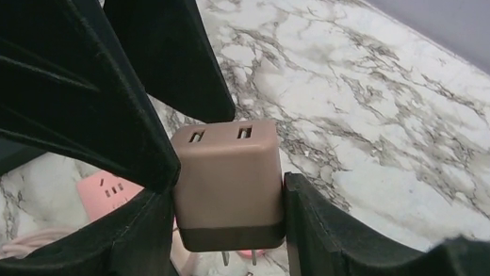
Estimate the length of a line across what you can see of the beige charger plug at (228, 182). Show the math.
Real span ≈ 4.7 cm
Endpoints: (225, 123), (232, 250)
Span in the image = √((232 - 225)² + (250 - 123)²) = 127 px
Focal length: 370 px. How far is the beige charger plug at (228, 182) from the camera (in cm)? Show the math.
Depth = focal length × real span / span in the image = 370 × 4.7 / 127 = 13.7 cm
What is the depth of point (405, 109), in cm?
51.2
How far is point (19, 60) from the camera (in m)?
0.10
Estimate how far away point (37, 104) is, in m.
0.11
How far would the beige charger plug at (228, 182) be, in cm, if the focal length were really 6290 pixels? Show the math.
Depth = focal length × real span / span in the image = 6290 × 4.7 / 127 = 232.8 cm
